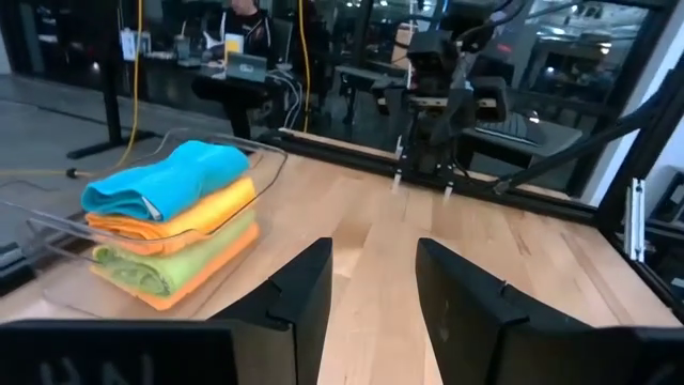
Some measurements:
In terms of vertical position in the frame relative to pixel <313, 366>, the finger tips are further up.
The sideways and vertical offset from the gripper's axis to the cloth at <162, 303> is 7 in to the left and 6 in down.
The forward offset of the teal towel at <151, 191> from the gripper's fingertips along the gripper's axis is 7 in.
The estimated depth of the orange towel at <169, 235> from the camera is 12 in.
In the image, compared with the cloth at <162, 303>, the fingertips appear higher.
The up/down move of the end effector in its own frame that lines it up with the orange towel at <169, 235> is 3 in down.
